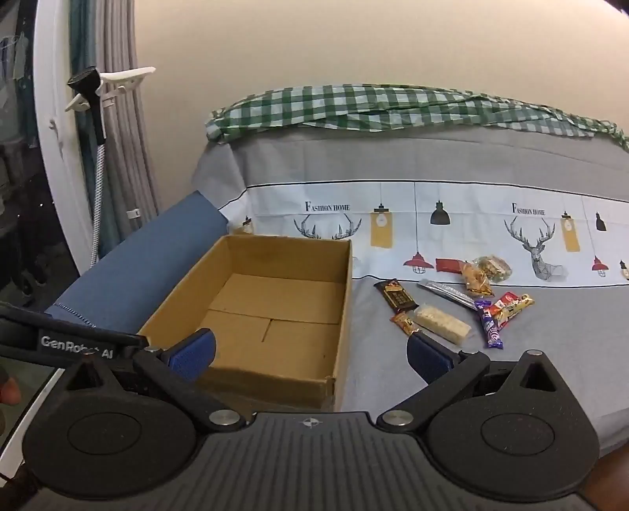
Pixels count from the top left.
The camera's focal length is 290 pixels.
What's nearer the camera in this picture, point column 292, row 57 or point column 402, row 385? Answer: I'd say point column 402, row 385.
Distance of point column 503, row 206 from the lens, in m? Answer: 0.691 m or so.
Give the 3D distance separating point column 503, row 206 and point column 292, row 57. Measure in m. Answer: It comes to 0.801 m.
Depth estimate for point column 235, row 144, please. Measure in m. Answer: 0.790 m from the camera.
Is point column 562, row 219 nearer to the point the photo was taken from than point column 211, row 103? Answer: Yes
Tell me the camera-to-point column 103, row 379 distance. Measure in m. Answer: Close to 0.064 m.
